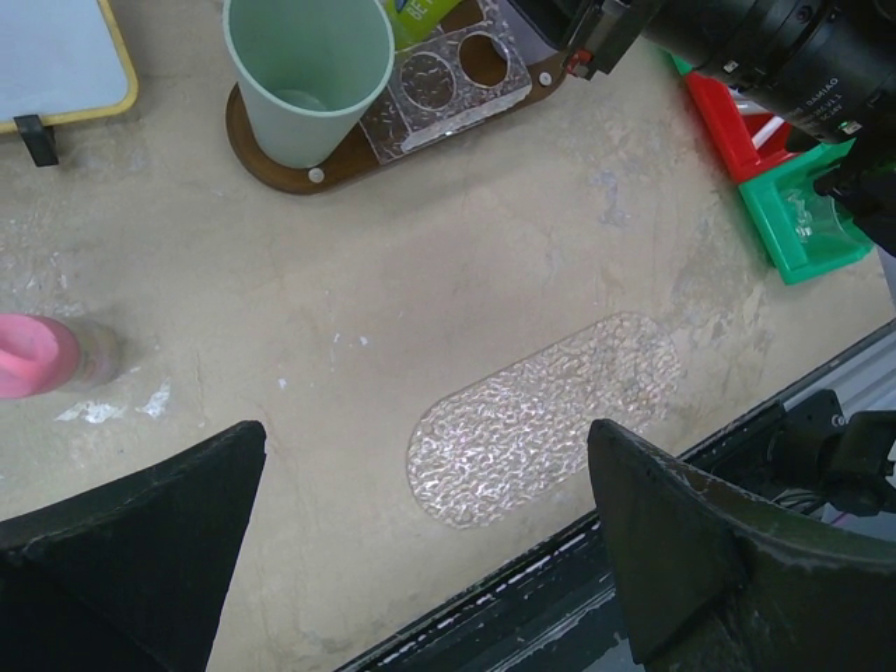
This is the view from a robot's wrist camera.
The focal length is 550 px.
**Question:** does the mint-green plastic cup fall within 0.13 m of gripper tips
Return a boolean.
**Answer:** False

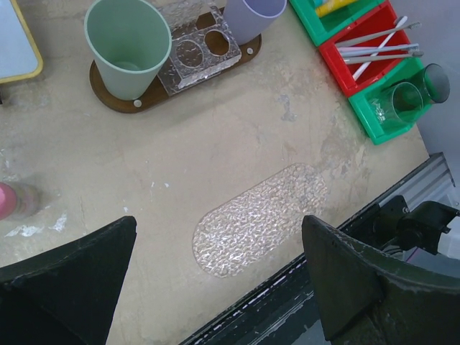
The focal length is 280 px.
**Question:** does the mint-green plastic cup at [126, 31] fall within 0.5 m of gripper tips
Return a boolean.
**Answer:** True

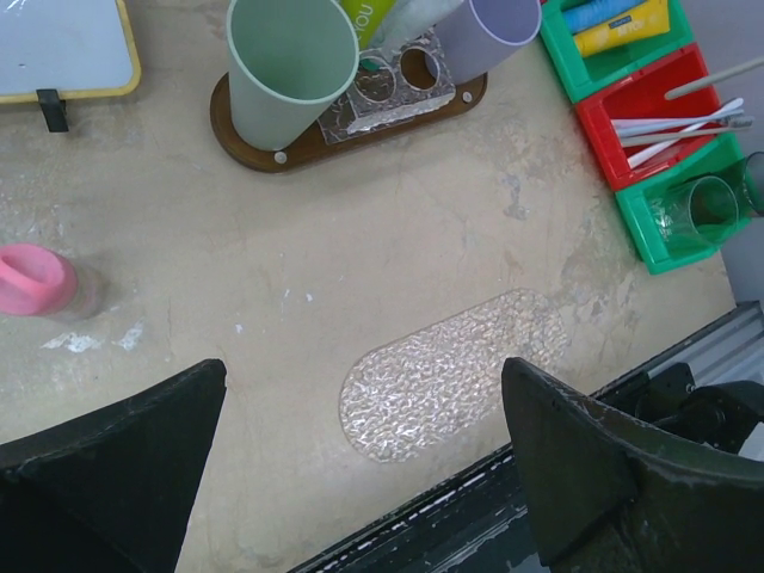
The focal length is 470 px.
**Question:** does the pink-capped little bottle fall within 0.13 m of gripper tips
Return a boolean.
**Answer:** False

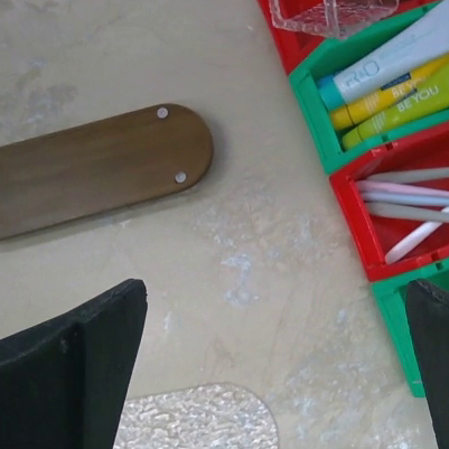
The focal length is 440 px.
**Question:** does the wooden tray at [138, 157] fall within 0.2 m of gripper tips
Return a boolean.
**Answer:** False

